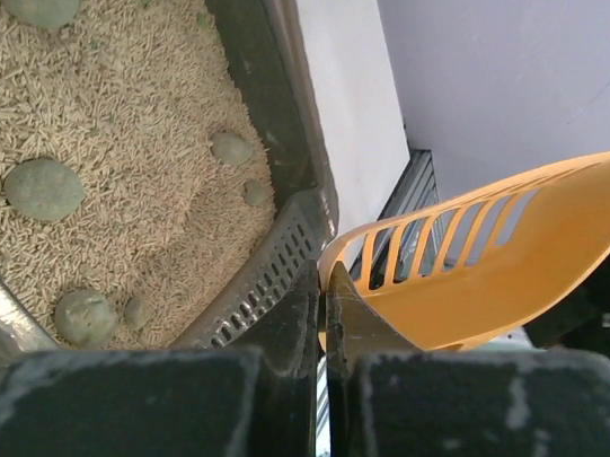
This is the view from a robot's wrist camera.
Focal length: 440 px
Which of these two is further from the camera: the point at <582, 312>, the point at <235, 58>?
point at <235, 58>

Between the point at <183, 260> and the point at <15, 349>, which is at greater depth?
point at <183, 260>

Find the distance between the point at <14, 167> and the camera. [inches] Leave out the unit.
8.7

